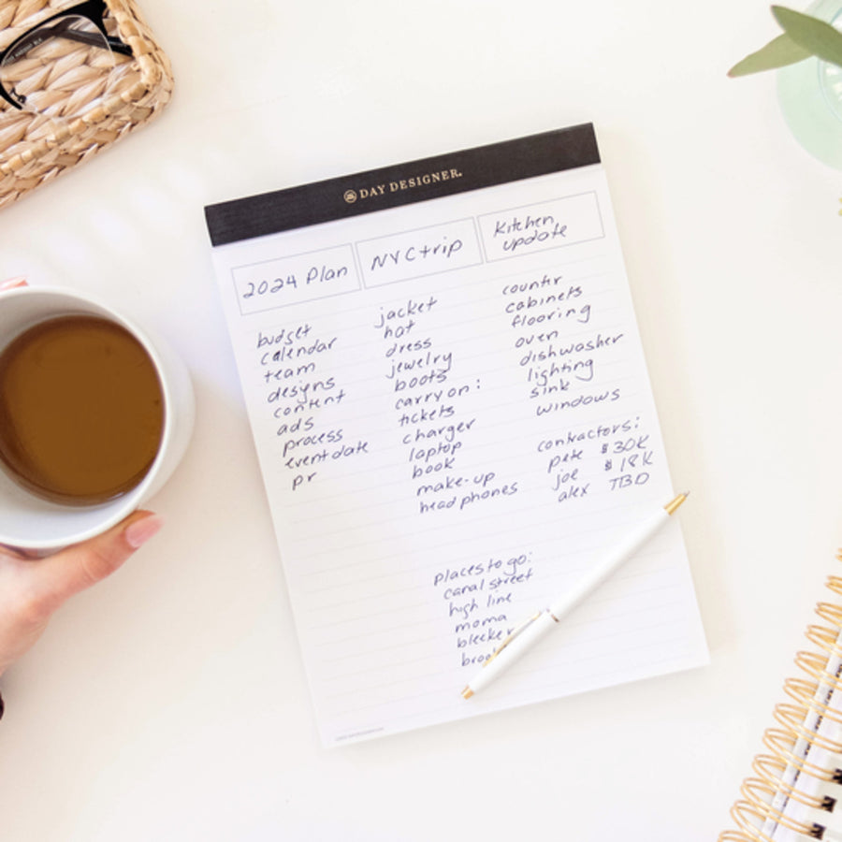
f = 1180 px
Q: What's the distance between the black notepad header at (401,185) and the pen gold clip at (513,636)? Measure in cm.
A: Roughly 21.4 cm in a straight line.
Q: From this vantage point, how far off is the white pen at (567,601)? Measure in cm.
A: Somewhere near 54.2 cm.
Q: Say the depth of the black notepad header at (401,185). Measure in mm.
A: Estimated at 536 mm.
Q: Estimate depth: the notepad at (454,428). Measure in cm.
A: 54.6 cm from the camera.
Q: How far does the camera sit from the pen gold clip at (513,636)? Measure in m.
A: Estimated at 0.547 m.
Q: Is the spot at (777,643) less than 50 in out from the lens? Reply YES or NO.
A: YES.
